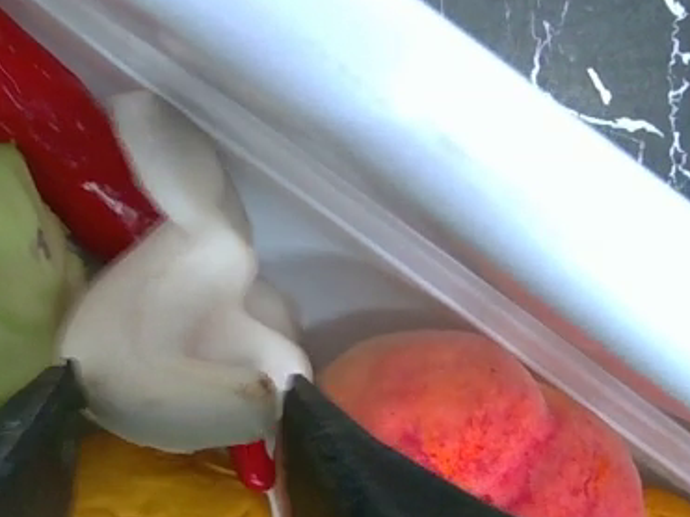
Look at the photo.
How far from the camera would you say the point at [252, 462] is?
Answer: 187 millimeters
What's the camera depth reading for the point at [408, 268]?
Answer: 199 millimeters
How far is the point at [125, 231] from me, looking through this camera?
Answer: 193 millimeters
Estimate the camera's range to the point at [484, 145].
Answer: 80 millimeters
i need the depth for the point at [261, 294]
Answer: 162 millimeters
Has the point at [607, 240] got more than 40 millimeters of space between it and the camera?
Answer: yes
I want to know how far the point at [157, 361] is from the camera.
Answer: 144 millimeters
